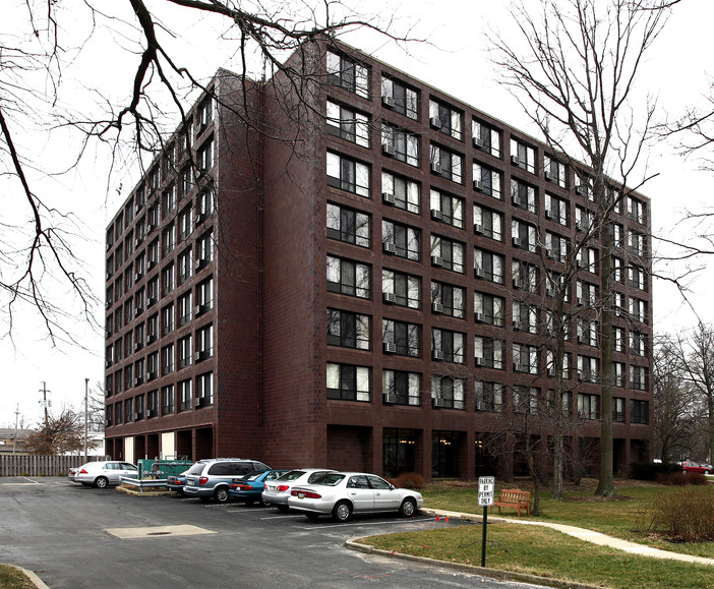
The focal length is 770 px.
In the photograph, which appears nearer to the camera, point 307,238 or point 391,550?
point 391,550

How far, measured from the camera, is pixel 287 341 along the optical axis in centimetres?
4040

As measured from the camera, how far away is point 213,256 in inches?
1643

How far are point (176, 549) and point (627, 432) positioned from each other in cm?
5303

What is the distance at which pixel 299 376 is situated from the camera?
38.8 m

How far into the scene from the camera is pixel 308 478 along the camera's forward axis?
24569 mm

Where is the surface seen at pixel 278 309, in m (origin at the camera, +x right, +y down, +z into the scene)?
(-4.24, 0.81, 41.66)

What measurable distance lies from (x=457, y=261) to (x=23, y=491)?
26797mm

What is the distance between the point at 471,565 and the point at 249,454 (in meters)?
29.7

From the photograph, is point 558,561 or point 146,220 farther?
point 146,220

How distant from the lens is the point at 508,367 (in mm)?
50227

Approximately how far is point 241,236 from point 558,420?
2144 cm

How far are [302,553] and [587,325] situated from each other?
4264 cm

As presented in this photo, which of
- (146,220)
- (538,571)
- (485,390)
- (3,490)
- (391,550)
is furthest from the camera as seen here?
(146,220)

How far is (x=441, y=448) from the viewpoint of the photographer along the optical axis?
151ft

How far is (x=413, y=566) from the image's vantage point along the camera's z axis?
14.2 metres

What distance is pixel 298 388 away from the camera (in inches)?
1529

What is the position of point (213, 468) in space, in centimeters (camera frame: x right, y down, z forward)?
(-560, 677, 3036)

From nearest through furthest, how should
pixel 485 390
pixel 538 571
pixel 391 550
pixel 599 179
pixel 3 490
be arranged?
pixel 538 571
pixel 391 550
pixel 599 179
pixel 3 490
pixel 485 390

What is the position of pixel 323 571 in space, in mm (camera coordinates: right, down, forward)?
(-562, 4745, 13344)

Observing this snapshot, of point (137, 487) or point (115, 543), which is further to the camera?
point (137, 487)

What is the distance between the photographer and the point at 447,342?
46.0 m

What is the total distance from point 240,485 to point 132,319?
119 ft
